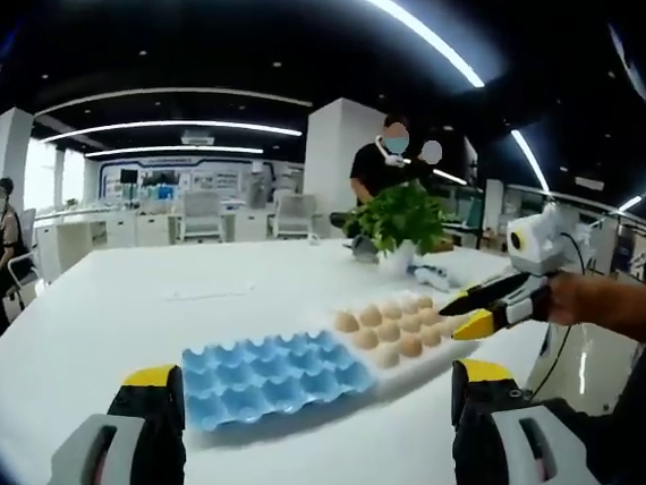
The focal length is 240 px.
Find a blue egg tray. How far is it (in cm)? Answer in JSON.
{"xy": [246, 381], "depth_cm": 26.6}
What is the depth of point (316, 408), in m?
0.260
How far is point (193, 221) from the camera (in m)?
2.431
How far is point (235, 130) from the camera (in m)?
5.447
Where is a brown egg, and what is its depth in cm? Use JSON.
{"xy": [410, 346], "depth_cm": 33.2}
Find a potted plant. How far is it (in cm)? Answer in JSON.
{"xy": [400, 221], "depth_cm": 73.8}
